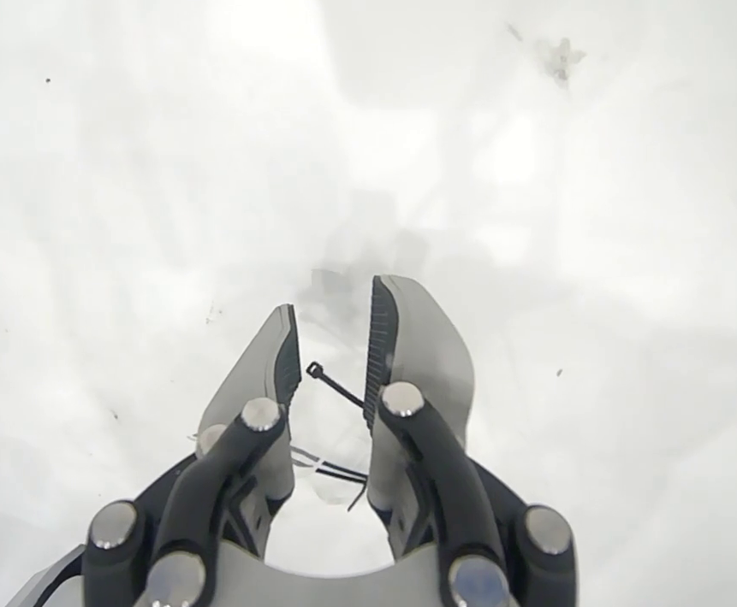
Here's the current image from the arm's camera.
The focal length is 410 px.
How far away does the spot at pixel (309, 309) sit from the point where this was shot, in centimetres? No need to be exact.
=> about 15 centimetres
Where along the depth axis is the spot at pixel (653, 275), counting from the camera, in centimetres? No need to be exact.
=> about 13 centimetres
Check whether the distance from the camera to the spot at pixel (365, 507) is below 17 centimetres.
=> no
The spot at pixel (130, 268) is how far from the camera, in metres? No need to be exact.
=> about 0.14 metres
